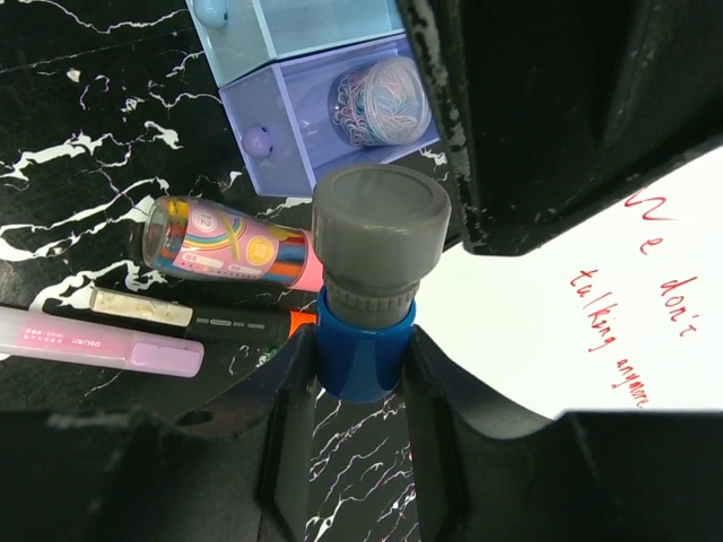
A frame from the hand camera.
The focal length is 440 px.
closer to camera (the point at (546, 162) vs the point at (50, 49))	The point at (546, 162)
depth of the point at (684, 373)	0.456 metres
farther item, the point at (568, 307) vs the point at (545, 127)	The point at (568, 307)
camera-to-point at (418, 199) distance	0.102 metres
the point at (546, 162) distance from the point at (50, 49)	0.276 metres
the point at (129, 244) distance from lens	0.267 metres
